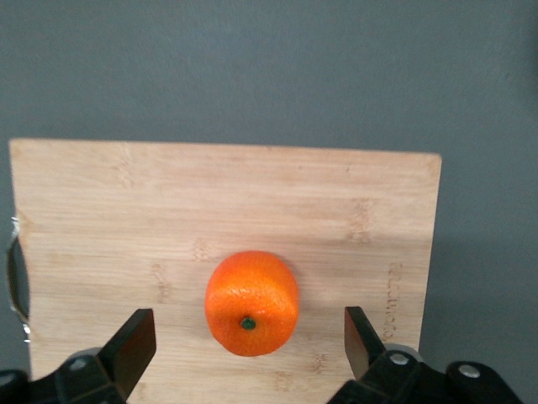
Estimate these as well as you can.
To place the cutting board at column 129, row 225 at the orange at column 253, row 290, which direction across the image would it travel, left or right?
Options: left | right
right
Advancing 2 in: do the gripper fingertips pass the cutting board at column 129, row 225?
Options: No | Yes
No
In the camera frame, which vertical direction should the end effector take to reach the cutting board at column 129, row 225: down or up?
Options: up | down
up
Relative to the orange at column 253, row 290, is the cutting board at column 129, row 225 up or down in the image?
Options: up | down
up
